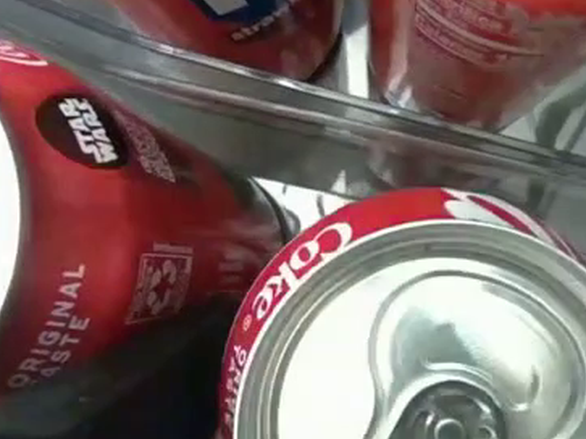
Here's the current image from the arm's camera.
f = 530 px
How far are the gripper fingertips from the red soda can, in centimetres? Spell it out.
Four centimetres

